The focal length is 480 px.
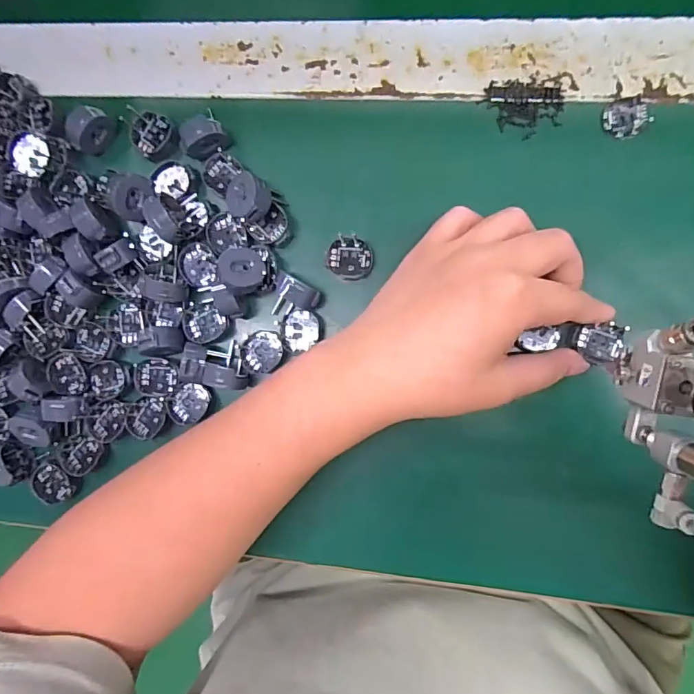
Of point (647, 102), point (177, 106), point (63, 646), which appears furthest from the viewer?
point (177, 106)

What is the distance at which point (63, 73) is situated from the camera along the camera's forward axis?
329 millimetres

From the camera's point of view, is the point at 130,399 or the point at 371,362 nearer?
the point at 371,362

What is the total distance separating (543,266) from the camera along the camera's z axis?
245 millimetres

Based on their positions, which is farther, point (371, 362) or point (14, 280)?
point (14, 280)

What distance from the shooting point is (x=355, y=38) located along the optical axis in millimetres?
303

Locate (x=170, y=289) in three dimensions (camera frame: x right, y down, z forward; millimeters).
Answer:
(-111, -36, 306)

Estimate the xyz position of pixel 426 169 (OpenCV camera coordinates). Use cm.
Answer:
(5.0, -11.2, 30.4)

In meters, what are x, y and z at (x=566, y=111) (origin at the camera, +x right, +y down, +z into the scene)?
(0.131, -0.141, 0.287)

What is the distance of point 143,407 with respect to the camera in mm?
318

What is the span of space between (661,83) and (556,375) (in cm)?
18.1

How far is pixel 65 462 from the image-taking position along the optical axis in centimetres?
32.2

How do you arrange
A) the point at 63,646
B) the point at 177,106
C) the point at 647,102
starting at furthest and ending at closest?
the point at 177,106 > the point at 647,102 > the point at 63,646

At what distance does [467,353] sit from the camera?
0.234m

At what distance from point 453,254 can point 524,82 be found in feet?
0.411

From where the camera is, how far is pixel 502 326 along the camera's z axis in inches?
9.14

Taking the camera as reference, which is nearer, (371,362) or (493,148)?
(371,362)

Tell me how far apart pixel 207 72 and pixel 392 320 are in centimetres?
21.1

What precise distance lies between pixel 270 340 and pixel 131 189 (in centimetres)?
12.7

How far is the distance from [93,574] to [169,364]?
0.411ft

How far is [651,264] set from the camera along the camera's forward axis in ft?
0.928

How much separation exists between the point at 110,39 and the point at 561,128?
29.9 cm

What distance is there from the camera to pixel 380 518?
12.37 inches
